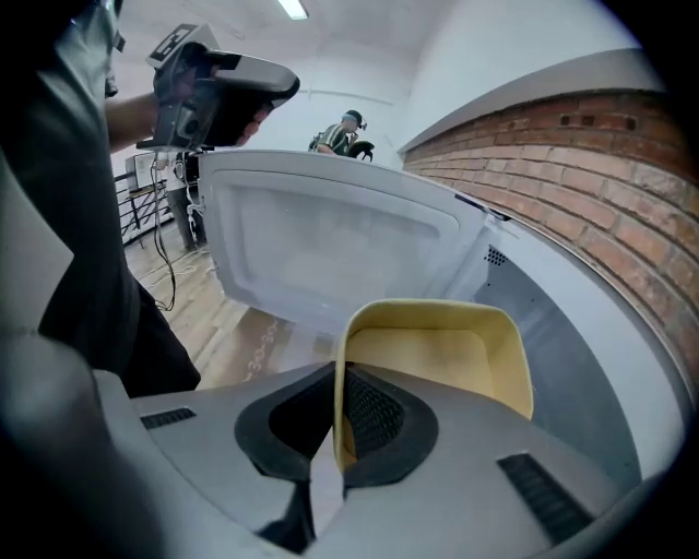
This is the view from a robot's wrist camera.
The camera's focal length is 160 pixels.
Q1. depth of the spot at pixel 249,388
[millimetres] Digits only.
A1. 64

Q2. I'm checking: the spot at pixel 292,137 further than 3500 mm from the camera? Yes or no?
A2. no

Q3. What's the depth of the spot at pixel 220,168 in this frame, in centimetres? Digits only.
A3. 14.3

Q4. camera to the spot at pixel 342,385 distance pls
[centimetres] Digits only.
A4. 9.7

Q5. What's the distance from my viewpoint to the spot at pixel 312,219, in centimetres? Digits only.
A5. 16.7

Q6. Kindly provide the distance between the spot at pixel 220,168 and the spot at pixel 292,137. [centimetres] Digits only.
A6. 263.2

